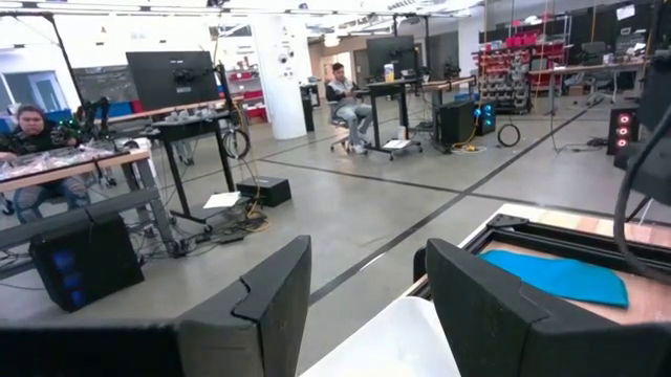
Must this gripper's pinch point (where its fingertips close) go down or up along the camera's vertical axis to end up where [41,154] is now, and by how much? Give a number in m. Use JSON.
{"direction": "up", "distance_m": 0.263}

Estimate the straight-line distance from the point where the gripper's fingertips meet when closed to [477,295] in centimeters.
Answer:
4.1

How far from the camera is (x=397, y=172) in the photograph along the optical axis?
139.86 inches

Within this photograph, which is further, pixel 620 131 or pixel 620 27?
pixel 620 27

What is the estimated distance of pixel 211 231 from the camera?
2.783 metres

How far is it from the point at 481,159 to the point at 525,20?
2.477 metres

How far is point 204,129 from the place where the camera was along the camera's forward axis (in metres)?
2.808

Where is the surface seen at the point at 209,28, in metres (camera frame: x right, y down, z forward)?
(-1.876, -2.365, 4.890)

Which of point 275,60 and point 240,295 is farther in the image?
point 275,60

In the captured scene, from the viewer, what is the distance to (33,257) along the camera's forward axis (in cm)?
194.4

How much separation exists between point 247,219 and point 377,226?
3.760 feet

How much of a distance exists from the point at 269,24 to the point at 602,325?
17.822 ft

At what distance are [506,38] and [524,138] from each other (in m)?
1.687

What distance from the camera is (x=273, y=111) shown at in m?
5.187

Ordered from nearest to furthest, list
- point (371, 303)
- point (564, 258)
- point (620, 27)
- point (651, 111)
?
point (651, 111) < point (564, 258) < point (371, 303) < point (620, 27)

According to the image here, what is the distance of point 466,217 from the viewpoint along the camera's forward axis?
8.026 feet

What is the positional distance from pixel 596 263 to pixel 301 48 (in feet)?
17.185

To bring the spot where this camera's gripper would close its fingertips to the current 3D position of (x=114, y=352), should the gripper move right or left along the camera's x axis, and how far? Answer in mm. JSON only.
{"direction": "left", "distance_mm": 34}

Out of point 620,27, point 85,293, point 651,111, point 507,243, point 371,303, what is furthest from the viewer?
point 620,27

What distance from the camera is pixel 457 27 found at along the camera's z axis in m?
4.935

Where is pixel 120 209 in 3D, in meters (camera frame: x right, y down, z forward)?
(-1.442, 0.121, 2.224)

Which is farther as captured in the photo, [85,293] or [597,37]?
[597,37]

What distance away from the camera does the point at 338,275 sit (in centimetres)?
201.3

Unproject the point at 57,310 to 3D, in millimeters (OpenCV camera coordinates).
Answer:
(-1705, 721, 2035)

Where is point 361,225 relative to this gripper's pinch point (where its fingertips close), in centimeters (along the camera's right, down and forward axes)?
(16.2, 23.9, 247.0)

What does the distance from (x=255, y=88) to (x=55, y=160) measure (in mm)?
3614

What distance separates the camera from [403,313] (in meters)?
0.379
